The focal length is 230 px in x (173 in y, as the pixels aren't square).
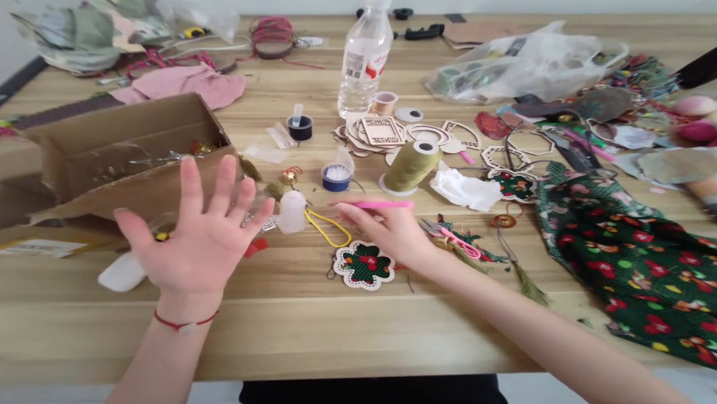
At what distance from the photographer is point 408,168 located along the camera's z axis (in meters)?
0.316

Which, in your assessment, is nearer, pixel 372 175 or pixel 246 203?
pixel 246 203

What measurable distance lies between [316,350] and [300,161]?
1.140 ft

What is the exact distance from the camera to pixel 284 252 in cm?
30.3

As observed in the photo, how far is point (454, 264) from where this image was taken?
25.4cm

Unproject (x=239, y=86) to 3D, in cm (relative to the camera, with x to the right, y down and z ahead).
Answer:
(-25.9, -33.3, 45.1)

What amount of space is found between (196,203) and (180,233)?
0.133ft

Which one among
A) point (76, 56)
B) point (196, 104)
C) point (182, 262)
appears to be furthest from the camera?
point (76, 56)

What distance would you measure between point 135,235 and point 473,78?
64.9cm

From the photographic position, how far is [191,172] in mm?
170

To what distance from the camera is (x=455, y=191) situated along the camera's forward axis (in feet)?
1.249

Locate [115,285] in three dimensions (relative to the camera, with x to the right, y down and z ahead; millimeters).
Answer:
(-298, 136, 233)

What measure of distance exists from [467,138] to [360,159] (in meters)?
0.219

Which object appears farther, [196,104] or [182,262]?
[196,104]

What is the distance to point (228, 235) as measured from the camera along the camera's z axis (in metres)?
0.196

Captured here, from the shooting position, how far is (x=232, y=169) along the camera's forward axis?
0.181 metres

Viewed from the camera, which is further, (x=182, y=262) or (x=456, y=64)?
(x=456, y=64)

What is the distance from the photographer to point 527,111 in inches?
21.46

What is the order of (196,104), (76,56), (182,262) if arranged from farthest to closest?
(76,56), (196,104), (182,262)

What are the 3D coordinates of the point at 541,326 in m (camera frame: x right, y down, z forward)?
(0.152, 0.140, 0.226)

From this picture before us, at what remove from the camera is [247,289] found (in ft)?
0.883

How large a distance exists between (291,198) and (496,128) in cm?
47.2

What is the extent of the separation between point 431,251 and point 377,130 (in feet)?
0.903
